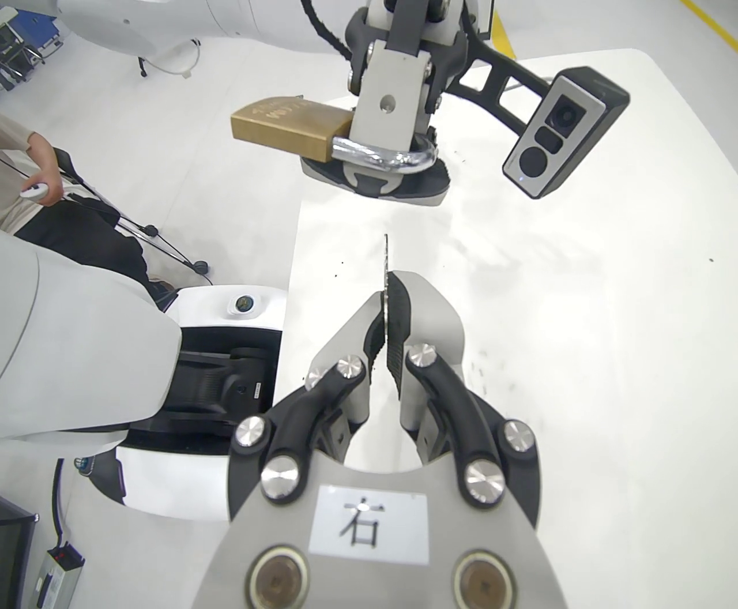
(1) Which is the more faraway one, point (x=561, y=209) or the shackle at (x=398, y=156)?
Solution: Between point (x=561, y=209) and the shackle at (x=398, y=156), the one lying at greater depth is point (x=561, y=209).
